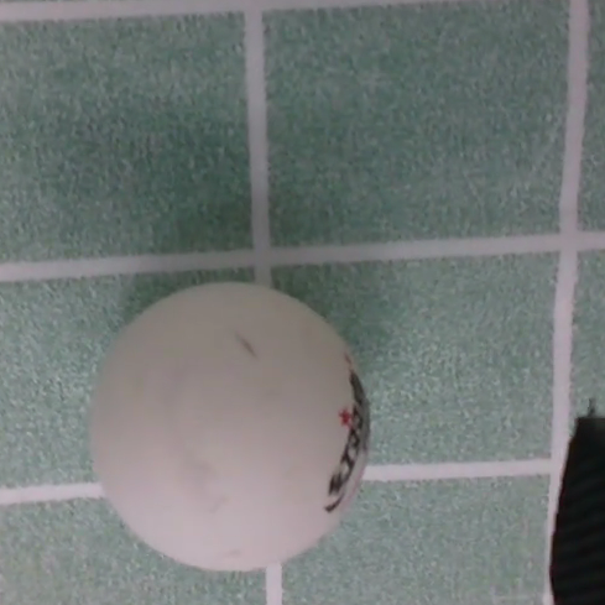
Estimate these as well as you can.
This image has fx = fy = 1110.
the ball breadth	4 centimeters.
the ball distance to camera	14 centimeters.
